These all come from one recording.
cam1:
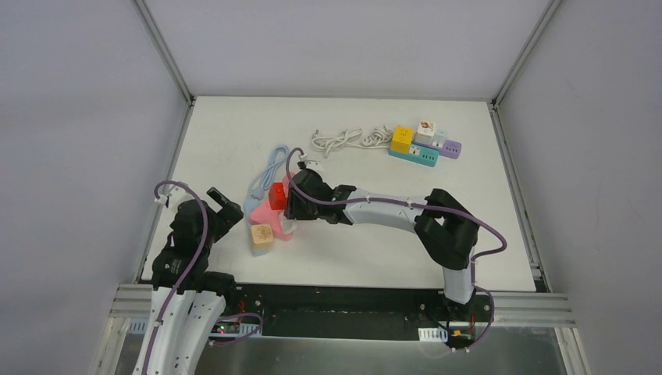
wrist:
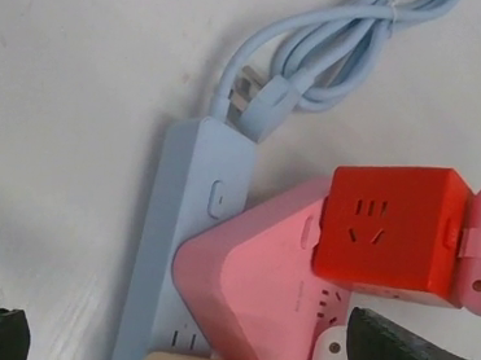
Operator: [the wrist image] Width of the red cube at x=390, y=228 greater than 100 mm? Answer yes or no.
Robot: No
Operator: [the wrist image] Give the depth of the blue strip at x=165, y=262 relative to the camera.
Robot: 269 mm
